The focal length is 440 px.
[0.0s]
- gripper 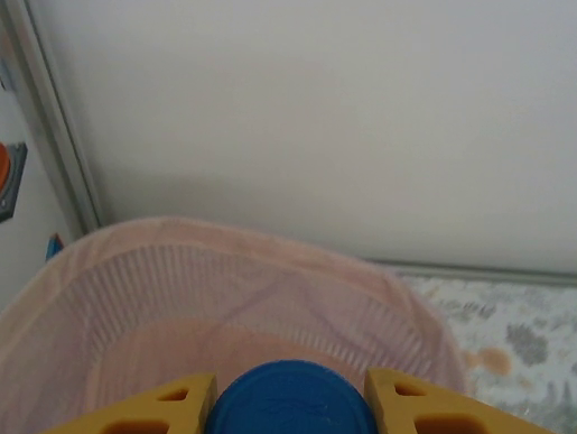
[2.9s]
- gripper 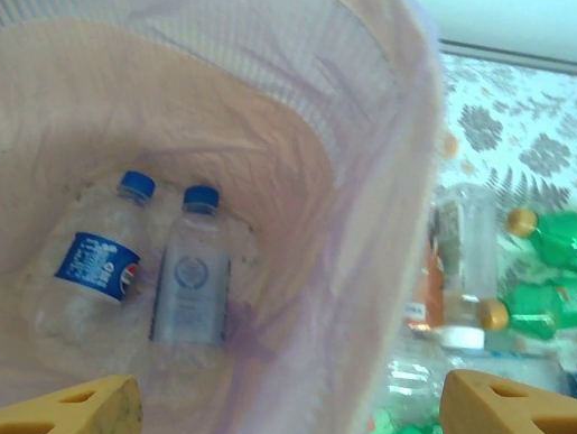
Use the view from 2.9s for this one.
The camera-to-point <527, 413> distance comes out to 2.8 in.
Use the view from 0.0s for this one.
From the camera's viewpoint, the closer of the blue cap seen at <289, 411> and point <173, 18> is the blue cap seen at <289, 411>.
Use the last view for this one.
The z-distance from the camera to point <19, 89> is 10.2 in.
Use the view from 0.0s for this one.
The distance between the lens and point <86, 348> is 10.9 in.
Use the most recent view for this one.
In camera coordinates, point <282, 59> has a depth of 8.6 in.
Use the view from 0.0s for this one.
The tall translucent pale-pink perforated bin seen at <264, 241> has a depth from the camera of 11.1 in.
